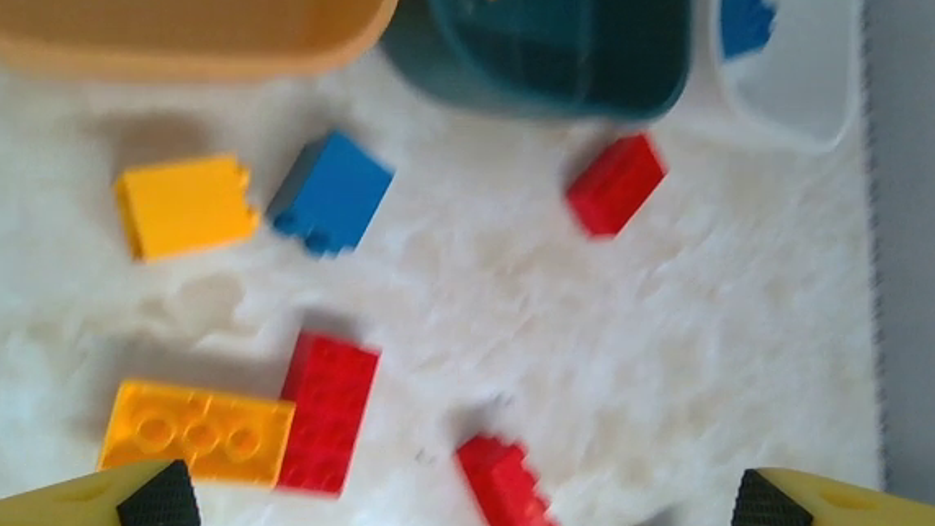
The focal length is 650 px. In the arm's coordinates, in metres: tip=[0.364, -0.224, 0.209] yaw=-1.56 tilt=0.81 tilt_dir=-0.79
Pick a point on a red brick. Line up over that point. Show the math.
Red brick: at (509, 497)
Going straight down, the gripper lands at: (165, 376)
Error right in the picture ≈ 0.146 m
Error up in the picture ≈ -0.062 m
Picture right, in the arm's axes = (cos(yaw), sin(yaw)) = (cos(-1.56), sin(-1.56)) = (0.011, -1.000)
Picture up, in the arm's axes = (-sin(yaw), cos(yaw)) = (1.000, 0.011)
Move = error right × picture right + error up × picture up = 0.146 × (0.011, -1.000) + (-0.062) × (1.000, 0.011) = (-0.060, -0.147) m
New position = tip + move = (0.364, -0.224) + (-0.060, -0.147) = (0.304, -0.371) m
Distance to move = √((-0.060)² + (-0.147)²) = 0.159 m
Lined up to begin with (within 0.02 m)? 0.159 ≥ 0.02, so no
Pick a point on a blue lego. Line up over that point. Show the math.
Blue lego: at (747, 18)
Going straight down, the gripper lands at: (165, 376)
Error right in the picture ≈ 0.322 m
Error up in the picture ≈ 0.213 m
Picture right, in the arm's axes = (cos(yaw), sin(yaw)) = (cos(-1.56), sin(-1.56)) = (0.011, -1.000)
Picture up, in the arm's axes = (-sin(yaw), cos(yaw)) = (1.000, 0.011)
Move = error right × picture right + error up × picture up = 0.322 × (0.011, -1.000) + 0.213 × (1.000, 0.011) = (0.217, -0.320) m
New position = tip + move = (0.364, -0.224) + (0.217, -0.320) = (0.581, -0.544) m
Distance to move = √(0.217² + (-0.320)²) = 0.387 m
Lined up to begin with (within 0.02 m)? 0.387 ≥ 0.02, so no
